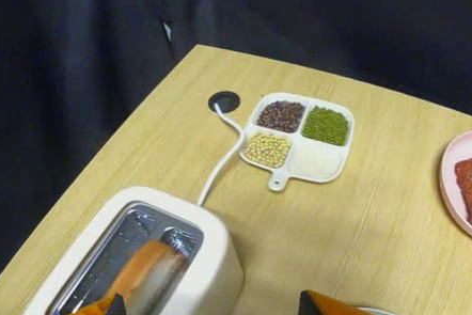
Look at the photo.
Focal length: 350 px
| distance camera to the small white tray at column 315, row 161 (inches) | 18.6 |
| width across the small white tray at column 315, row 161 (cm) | 15.7 |
